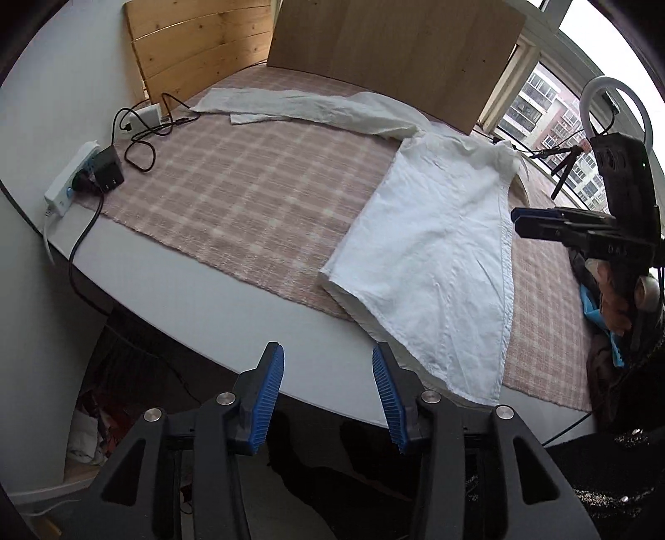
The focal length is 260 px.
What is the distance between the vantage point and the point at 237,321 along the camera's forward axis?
23.2cm

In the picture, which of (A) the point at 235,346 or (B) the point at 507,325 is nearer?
(A) the point at 235,346

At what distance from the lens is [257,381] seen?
0.086 meters

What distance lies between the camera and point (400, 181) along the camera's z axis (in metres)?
0.329

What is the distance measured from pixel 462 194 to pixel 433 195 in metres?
0.071

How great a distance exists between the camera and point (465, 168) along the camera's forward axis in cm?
40.7

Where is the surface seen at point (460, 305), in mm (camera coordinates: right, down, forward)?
(157, 31, 277)

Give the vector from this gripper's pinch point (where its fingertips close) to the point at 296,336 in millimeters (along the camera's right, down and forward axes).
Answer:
(-30, 19, 108)

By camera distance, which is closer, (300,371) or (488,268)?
(300,371)

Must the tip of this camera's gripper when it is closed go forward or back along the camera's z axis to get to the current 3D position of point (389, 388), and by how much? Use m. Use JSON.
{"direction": "back", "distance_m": 0.041}

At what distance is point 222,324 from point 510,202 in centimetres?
55.1

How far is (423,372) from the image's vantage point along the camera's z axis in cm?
23.9

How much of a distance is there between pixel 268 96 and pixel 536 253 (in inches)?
23.68

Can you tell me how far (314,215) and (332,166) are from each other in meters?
0.098

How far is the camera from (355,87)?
48.4cm

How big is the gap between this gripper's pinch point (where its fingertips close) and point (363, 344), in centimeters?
12.6

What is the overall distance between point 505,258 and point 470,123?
0.369 metres

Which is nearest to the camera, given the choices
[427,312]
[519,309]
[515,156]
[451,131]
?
[427,312]

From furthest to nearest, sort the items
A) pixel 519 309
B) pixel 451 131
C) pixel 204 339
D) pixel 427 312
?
1. pixel 451 131
2. pixel 519 309
3. pixel 427 312
4. pixel 204 339

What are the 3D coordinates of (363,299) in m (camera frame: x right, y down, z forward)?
(0.032, 0.018, 0.235)

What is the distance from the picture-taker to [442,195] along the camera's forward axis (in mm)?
347

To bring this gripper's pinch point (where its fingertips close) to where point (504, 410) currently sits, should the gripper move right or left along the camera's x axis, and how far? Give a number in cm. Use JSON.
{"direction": "right", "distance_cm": 5.8}

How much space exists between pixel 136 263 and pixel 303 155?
264mm

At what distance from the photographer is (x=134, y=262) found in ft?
0.747

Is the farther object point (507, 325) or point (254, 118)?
point (254, 118)

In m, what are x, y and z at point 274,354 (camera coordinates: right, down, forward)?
(-0.024, 0.032, 0.107)

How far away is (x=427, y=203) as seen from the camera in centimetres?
32.8
